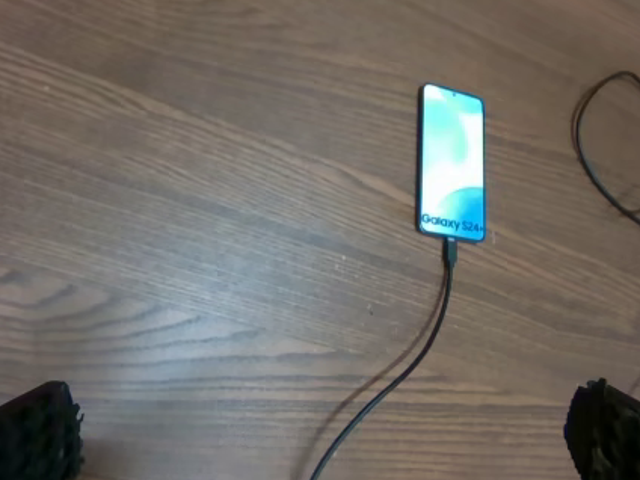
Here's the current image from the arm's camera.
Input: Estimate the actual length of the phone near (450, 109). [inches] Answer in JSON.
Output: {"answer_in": 6.1}
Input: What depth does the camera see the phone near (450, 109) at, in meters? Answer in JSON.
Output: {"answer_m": 0.499}
